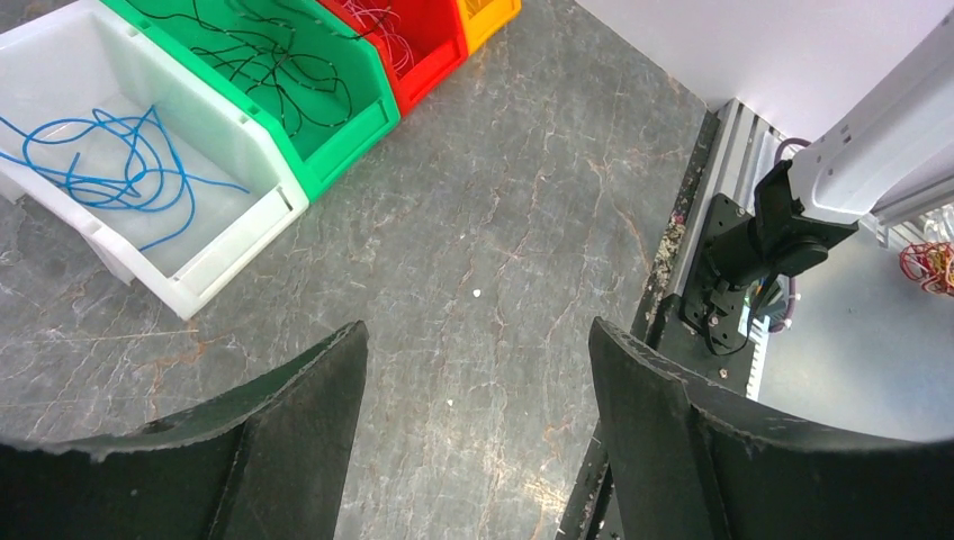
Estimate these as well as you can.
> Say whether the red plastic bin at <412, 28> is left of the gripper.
Yes
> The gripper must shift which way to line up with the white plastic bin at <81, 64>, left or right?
Left
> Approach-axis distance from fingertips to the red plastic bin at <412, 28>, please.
42.4 cm
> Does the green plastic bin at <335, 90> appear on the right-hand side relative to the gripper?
No
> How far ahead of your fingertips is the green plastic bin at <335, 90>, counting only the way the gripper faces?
32.0 cm
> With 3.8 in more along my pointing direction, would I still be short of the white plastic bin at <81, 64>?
Yes
